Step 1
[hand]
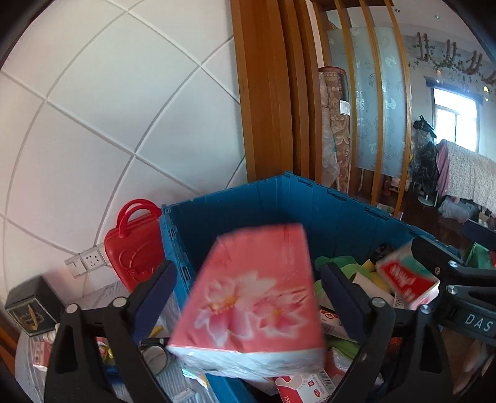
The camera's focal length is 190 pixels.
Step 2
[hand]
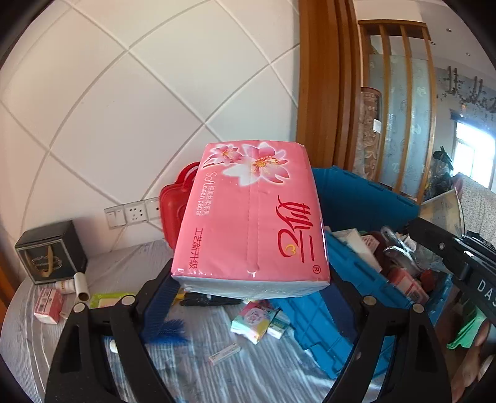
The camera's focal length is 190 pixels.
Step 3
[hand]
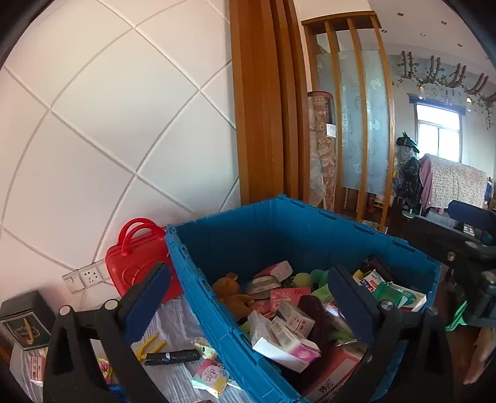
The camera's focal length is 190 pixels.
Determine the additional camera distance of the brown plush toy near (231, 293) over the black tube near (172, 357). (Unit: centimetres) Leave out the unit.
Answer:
15.6
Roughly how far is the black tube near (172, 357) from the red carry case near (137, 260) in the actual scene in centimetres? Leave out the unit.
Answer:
29.6
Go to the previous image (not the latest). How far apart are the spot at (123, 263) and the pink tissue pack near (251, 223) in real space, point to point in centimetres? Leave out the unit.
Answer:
66.6
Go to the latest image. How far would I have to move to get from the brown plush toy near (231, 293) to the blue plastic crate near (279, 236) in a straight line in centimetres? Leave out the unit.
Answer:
27.8
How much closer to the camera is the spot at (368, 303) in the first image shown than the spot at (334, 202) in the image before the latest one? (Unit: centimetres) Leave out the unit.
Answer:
61.0
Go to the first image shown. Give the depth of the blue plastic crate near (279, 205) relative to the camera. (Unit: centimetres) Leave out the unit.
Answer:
63.8
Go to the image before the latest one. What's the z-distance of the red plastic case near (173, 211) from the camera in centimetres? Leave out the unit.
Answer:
54.7
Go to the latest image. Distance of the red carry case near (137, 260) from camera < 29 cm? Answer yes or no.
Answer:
No.
